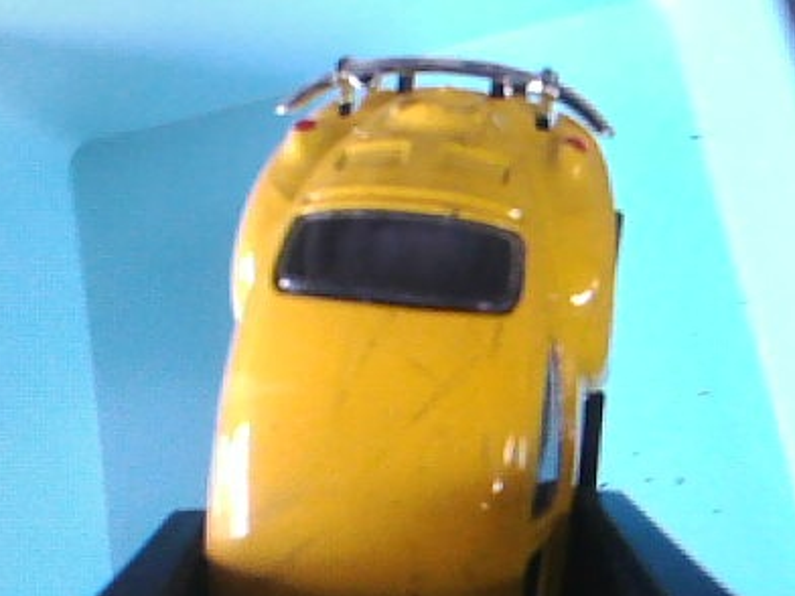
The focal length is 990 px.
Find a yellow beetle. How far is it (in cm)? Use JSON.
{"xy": [424, 262], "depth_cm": 9.8}
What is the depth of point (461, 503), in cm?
9.4
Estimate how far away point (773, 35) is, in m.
0.217
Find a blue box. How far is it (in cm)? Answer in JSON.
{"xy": [53, 122], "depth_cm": 34.9}
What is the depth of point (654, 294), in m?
0.311
